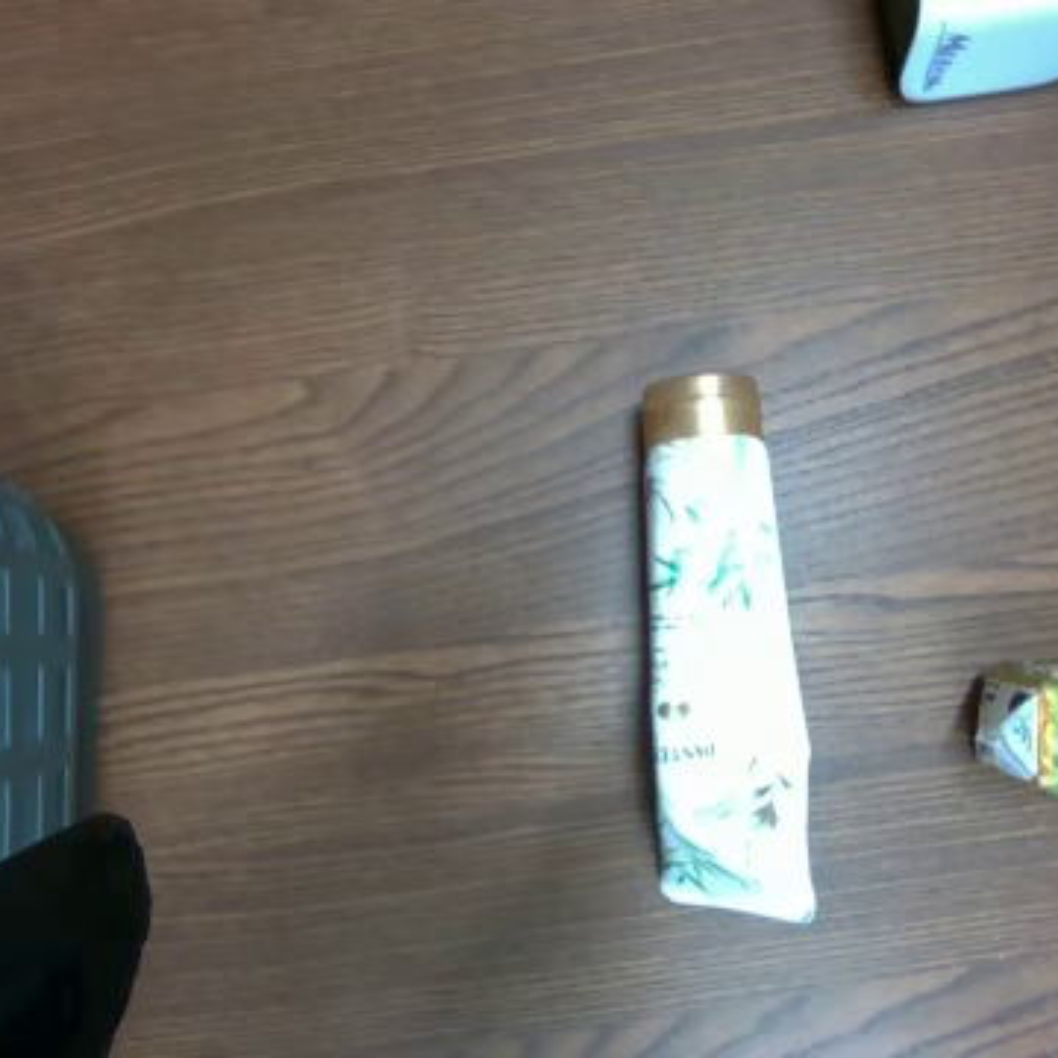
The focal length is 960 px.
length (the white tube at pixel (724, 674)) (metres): 0.201
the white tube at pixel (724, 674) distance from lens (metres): 0.356
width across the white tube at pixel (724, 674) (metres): 0.053
